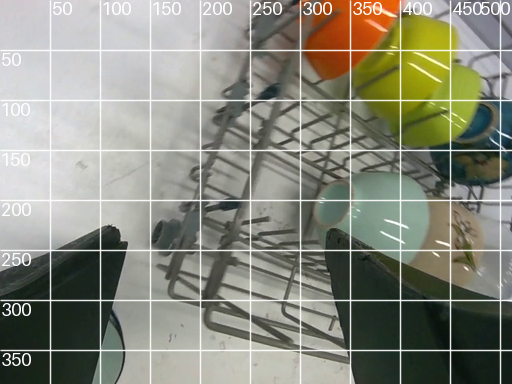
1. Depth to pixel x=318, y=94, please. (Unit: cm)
41.8
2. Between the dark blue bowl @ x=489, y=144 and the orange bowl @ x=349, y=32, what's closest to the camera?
orange bowl
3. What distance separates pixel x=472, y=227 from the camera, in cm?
35.5
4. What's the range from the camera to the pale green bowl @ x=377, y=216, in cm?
31.5
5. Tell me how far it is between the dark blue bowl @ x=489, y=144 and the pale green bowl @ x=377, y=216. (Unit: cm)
22.0
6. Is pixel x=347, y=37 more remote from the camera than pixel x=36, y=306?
yes
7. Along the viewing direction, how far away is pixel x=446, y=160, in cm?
46.7
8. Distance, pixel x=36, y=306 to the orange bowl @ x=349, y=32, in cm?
31.5
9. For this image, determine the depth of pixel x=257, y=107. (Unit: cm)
39.6
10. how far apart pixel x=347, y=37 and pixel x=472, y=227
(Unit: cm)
22.3
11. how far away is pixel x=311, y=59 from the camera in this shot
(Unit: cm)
34.8
